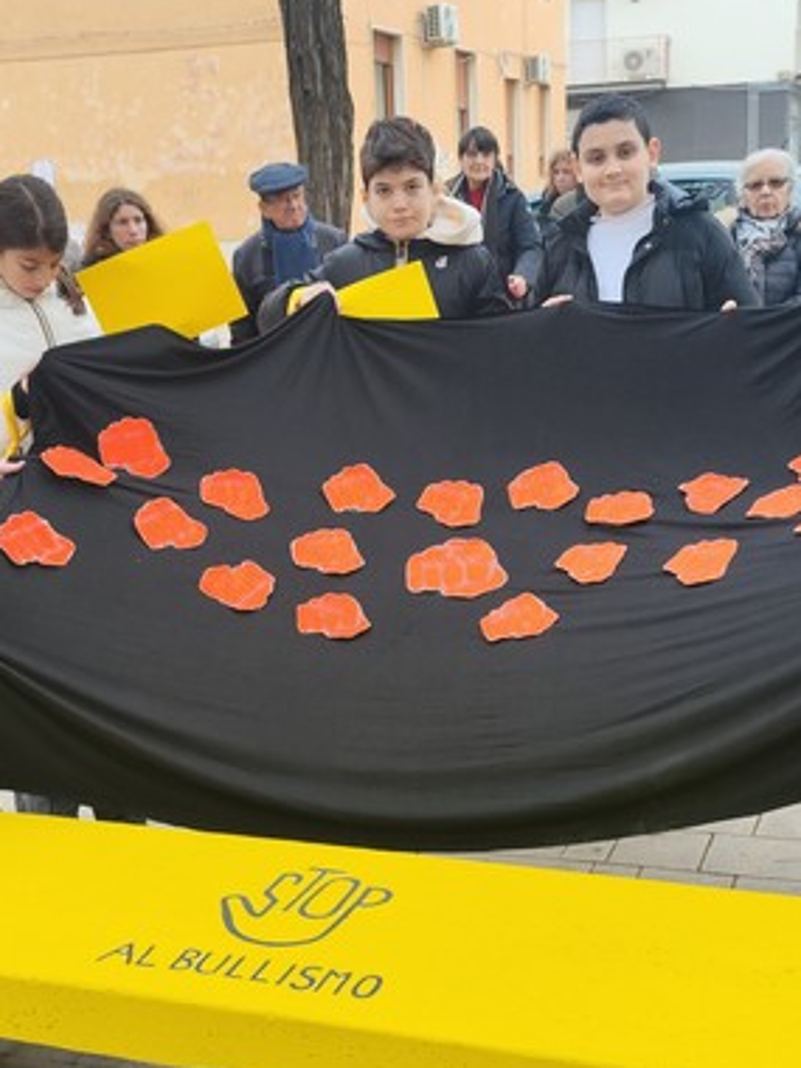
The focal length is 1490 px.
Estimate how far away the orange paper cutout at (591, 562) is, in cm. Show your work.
Edge pixels: (555, 563), (624, 556)
Actual size ≈ 14.5 cm
Apparent size = √((624 - 555)² + (563 - 556)²) = 69 px
Distance = focal length × actual size / apparent size = 1490 × 14.5 / 69 = 313.1 cm
